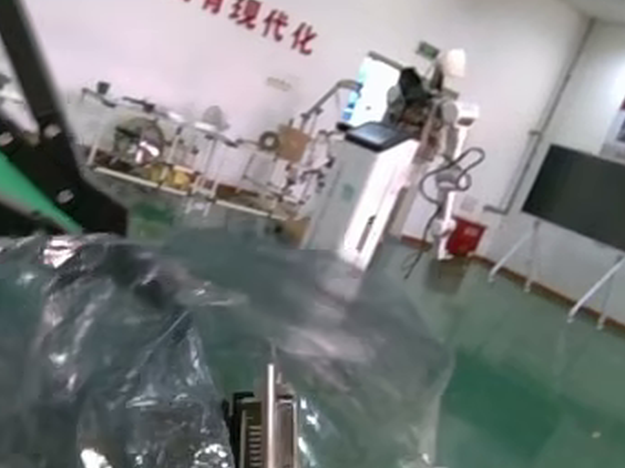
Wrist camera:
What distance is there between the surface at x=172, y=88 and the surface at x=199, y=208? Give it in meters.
1.032 meters.
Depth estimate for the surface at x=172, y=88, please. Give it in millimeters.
5745 millimeters.
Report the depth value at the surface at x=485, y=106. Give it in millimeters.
7357 millimeters.
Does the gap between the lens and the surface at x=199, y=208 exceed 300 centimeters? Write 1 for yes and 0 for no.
1
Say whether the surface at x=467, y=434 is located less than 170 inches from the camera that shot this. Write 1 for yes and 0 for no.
1
